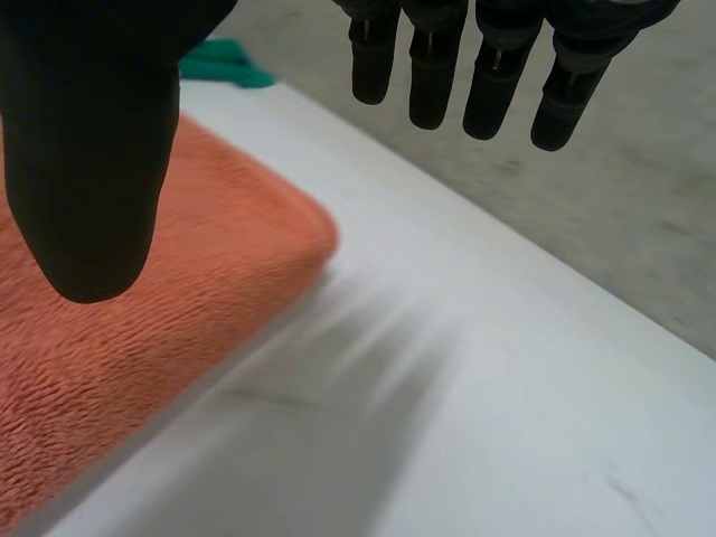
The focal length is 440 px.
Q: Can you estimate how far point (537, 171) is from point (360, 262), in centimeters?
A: Approximately 36.9 centimetres
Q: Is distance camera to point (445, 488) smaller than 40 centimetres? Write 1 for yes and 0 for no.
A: 1
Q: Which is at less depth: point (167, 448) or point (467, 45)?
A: Point (167, 448)
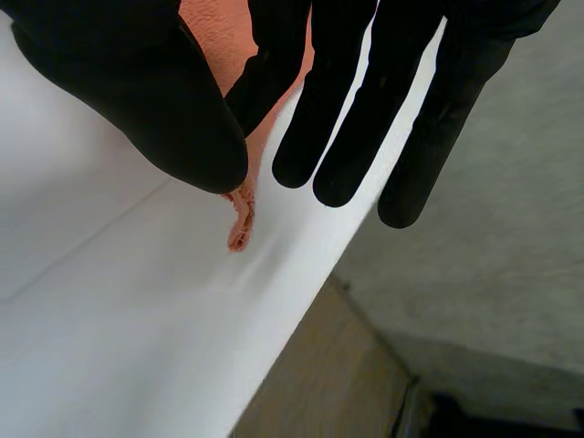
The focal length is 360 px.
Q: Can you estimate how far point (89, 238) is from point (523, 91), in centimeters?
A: Approximately 71.4 centimetres
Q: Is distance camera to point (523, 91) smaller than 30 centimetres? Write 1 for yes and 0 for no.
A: 0
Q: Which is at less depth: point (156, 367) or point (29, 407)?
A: Point (29, 407)
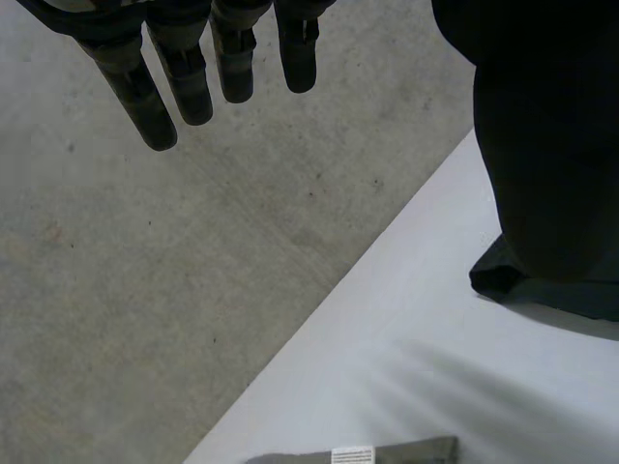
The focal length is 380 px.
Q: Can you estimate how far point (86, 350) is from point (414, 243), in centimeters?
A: Approximately 54.4 centimetres
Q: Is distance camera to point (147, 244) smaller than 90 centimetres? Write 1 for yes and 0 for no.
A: 1
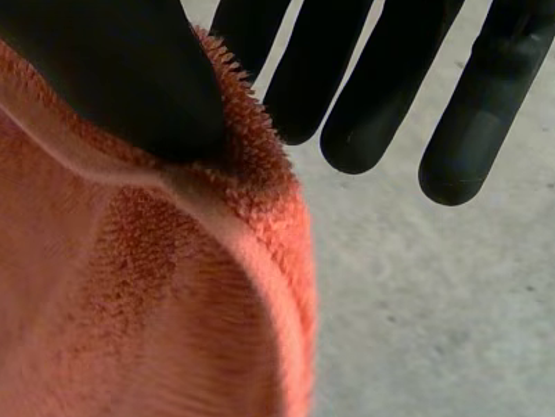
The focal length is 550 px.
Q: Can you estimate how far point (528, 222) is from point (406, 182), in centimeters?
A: Approximately 15.5 centimetres
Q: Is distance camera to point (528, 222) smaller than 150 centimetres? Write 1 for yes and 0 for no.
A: 1
